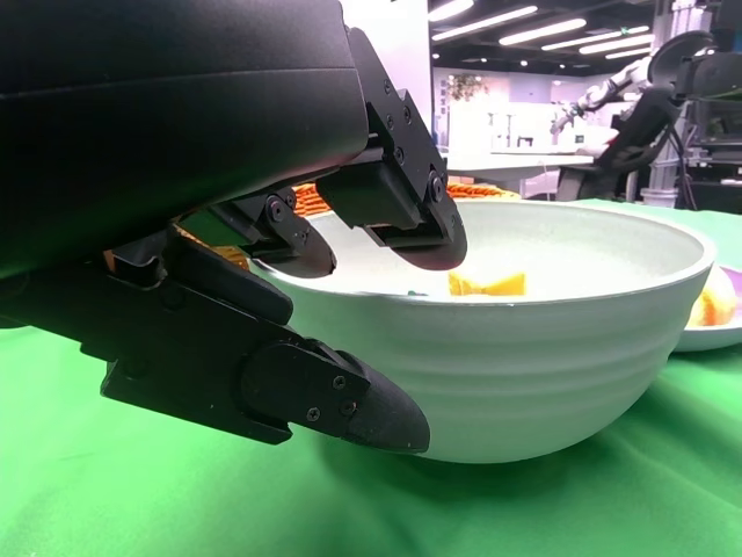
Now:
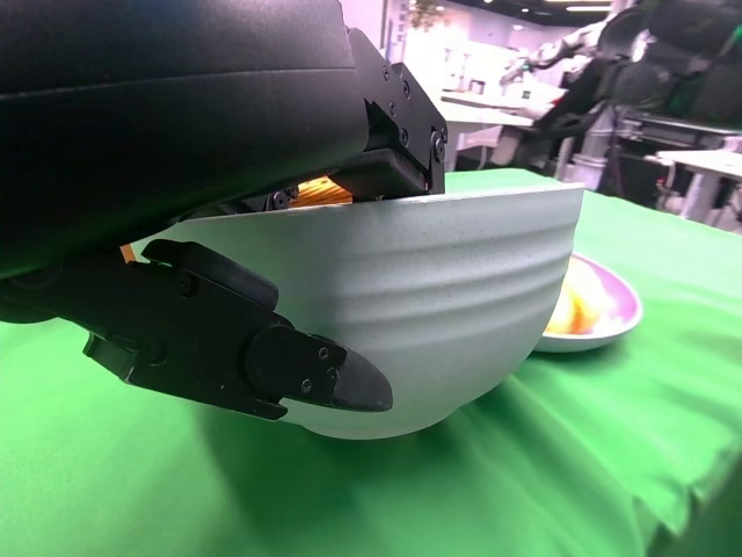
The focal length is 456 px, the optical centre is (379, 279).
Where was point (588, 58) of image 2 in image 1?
[638, 95]
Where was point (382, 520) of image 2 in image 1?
[546, 527]
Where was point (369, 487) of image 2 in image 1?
[522, 495]
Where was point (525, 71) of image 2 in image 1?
[575, 116]
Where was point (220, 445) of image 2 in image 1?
[352, 462]
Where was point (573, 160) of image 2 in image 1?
[641, 195]
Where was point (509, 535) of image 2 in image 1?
[708, 541]
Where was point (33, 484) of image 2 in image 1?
[176, 504]
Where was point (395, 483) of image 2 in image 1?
[551, 489]
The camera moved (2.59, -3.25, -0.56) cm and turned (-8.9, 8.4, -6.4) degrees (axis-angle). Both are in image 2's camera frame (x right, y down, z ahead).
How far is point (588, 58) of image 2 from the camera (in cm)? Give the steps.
In image 1: (638, 95)
Lens distortion: small
Corrected for the turn = (638, 95) rotated by (8.9, -8.4, 6.4) degrees = (593, 52)
Parallax in y = 52 - 58 = -6 px, too small to triangulate
Depth ≈ 236.1 cm
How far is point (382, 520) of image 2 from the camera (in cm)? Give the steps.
In image 1: (546, 527)
Lens distortion: small
Corrected for the turn = (546, 527) rotated by (8.9, -8.4, 6.4) degrees = (443, 446)
Parallax in y = 446 - 520 = -74 px
Pixels from centre = 446 - 279 = 167 px
Depth = (focal length · move down - pixels from centre · move ahead) / parallax = (456 · (-3.25) - 167 · (-0.56)) / (-74) = (-1482 - (-93.52)) / (-74) = -1388.48 / (-74) = 18.8 cm
